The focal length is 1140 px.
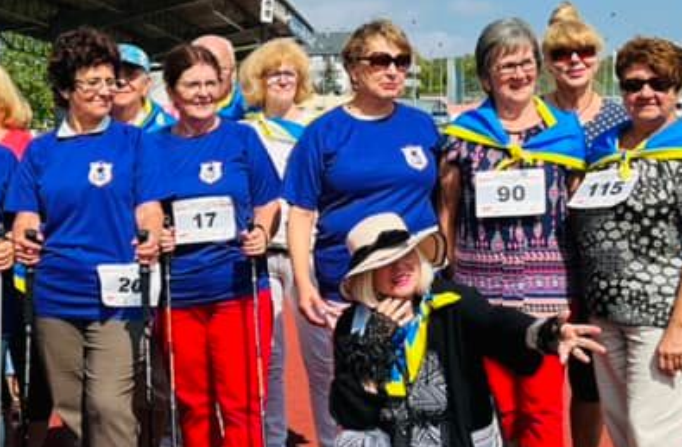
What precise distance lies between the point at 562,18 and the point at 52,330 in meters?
2.39

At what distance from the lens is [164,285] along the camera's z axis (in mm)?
4561

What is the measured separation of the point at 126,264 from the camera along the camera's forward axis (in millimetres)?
4411

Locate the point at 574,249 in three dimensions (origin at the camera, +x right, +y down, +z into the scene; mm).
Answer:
(850, 93, 4284)

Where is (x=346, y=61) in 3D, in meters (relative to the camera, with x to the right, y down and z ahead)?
(0.02, -0.64, 4.46)

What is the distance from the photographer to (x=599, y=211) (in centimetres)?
408

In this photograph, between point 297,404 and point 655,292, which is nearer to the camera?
point 655,292

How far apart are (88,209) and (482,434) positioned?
5.57ft

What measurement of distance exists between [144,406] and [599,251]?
2263mm

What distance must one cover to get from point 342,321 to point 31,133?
2751mm

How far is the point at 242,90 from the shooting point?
6239mm

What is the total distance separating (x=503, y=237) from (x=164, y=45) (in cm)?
4708

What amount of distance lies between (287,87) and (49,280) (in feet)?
6.64

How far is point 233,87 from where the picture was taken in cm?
654

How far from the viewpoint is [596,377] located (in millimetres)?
4359

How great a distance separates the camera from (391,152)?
14.4 ft

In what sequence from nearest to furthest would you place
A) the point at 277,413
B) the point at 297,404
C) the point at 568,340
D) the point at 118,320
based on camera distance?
the point at 568,340
the point at 118,320
the point at 277,413
the point at 297,404

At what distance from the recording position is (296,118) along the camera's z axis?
6.10m

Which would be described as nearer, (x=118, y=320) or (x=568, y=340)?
(x=568, y=340)

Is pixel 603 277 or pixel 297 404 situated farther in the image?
pixel 297 404

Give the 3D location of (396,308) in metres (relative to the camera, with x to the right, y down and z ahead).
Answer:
(0.19, 0.29, 3.96)

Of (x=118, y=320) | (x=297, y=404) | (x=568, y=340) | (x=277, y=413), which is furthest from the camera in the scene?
(x=297, y=404)

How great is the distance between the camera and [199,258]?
181 inches
